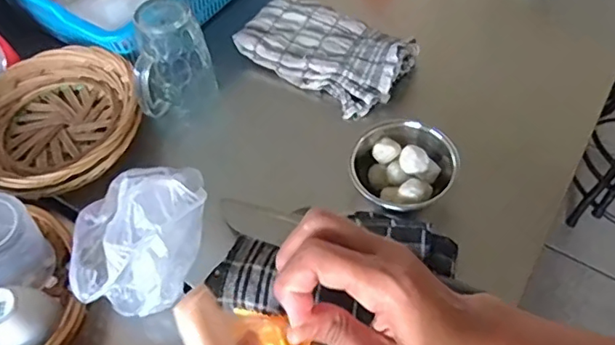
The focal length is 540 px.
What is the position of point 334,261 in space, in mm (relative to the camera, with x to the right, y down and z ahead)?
(13, 39, 245)

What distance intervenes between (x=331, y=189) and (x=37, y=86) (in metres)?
0.38

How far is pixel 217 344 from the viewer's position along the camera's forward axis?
0.25 meters

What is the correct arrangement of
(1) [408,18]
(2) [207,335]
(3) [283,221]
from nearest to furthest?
(2) [207,335] < (3) [283,221] < (1) [408,18]

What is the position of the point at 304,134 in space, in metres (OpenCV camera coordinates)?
(-0.002, -0.046, 0.654)

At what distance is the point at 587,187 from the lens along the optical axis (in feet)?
4.46

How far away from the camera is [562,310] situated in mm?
1267

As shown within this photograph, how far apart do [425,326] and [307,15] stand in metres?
0.55

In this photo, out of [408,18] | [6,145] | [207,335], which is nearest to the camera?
[207,335]

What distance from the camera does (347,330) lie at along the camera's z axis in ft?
0.87

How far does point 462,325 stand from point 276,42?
0.51 meters

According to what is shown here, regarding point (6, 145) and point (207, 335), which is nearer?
point (207, 335)

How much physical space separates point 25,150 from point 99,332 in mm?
226

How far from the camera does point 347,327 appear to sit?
0.27 m

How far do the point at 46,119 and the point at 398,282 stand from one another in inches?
21.56

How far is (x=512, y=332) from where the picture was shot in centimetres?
29.4

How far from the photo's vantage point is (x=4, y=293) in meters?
0.49

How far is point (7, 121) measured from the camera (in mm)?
660

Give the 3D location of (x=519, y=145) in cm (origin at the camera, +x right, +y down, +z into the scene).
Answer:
(55.4, -7.0, 138.1)

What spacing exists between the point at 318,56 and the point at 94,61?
276 mm

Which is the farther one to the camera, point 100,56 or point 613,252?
point 613,252

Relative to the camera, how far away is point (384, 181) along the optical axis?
1.876 feet

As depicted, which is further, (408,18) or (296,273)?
(408,18)
